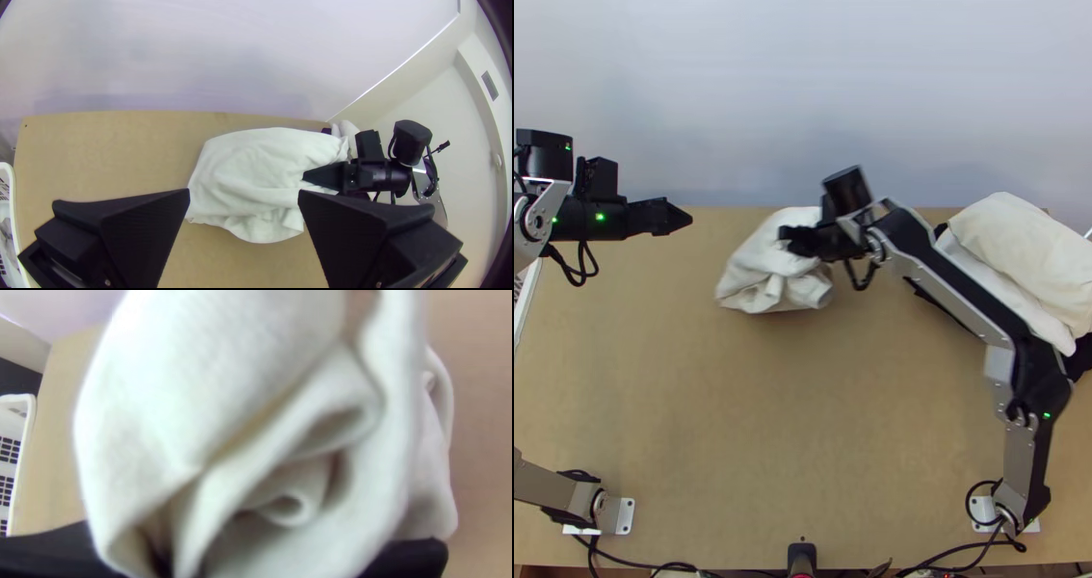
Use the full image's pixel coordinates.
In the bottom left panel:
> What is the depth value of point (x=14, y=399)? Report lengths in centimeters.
62.0
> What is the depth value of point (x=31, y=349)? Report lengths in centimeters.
96.9
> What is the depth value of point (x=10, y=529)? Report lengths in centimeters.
49.3
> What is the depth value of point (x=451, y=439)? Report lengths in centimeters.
23.8
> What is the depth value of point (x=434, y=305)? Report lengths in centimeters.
26.4
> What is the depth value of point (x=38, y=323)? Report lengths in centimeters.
73.1
